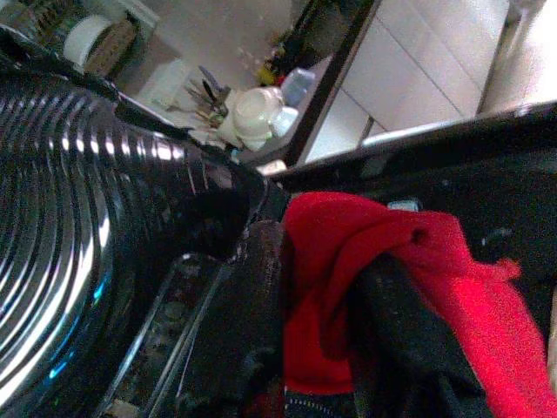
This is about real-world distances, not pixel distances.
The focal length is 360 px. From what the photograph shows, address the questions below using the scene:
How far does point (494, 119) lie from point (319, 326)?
22.3 cm

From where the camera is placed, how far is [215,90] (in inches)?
42.97

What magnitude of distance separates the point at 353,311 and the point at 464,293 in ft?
0.087

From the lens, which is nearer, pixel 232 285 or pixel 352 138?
pixel 232 285

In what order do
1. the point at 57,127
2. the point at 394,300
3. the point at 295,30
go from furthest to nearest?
the point at 295,30 → the point at 57,127 → the point at 394,300

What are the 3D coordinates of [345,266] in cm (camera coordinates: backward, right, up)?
(-7.3, 1.3, -1.2)

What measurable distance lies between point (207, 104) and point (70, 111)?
737 millimetres

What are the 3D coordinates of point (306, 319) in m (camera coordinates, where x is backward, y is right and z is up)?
(-0.082, 0.006, -0.026)

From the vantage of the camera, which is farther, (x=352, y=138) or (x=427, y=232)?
(x=352, y=138)

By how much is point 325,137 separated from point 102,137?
21.34 inches

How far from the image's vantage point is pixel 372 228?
75 mm

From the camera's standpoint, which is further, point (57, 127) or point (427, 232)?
point (57, 127)

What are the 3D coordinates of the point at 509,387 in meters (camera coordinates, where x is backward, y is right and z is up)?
(-0.079, 0.051, -0.040)

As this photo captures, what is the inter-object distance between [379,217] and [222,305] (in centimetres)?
3.8

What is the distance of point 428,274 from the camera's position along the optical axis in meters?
0.075

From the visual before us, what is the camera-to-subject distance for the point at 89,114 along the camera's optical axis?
0.386 m

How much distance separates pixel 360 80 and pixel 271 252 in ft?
2.921

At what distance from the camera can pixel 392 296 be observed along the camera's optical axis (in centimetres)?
6.5

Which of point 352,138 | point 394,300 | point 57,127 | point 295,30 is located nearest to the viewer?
point 394,300

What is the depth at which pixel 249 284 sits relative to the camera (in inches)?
2.61

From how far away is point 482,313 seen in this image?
8.2 centimetres

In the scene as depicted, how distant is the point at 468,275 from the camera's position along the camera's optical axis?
8.1 cm

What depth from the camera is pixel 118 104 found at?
403 mm
